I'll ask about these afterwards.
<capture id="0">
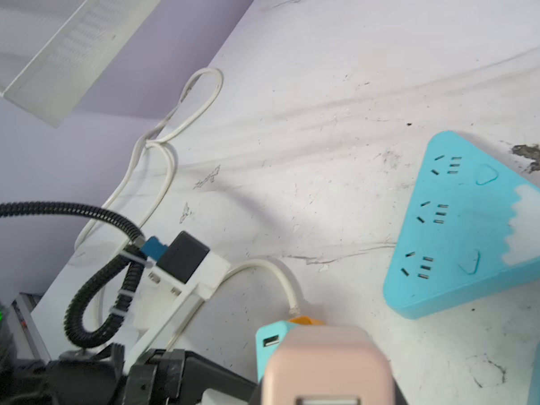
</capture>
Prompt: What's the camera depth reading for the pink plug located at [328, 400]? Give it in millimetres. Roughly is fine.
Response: about 54 mm

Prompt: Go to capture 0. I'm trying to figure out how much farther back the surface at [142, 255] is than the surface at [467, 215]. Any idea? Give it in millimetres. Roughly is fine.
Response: about 42 mm

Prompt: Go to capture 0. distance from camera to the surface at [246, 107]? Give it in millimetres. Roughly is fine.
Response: about 470 mm

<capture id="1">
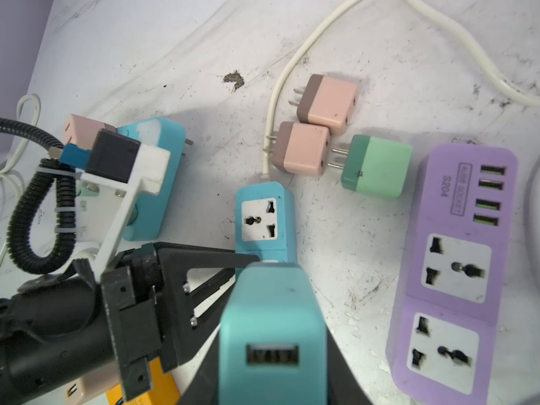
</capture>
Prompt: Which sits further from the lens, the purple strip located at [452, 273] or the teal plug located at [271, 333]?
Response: the purple strip

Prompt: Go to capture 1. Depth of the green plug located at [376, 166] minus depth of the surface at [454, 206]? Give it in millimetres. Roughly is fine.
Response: about 26 mm

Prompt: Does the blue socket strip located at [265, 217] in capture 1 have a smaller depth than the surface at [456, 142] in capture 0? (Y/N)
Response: Y

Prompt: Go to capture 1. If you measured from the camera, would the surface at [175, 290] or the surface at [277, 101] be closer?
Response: the surface at [175, 290]

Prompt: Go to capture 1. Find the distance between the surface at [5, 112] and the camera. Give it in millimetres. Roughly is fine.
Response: about 482 mm

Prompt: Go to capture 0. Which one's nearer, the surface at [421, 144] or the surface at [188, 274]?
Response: the surface at [188, 274]

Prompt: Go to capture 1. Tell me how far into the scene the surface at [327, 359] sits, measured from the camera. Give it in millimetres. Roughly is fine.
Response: about 70 mm

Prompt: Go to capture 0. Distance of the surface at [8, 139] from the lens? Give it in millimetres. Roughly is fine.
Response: about 495 mm

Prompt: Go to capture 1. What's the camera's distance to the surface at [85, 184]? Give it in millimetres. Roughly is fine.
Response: about 147 mm

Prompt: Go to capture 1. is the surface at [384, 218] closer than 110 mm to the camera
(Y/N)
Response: N

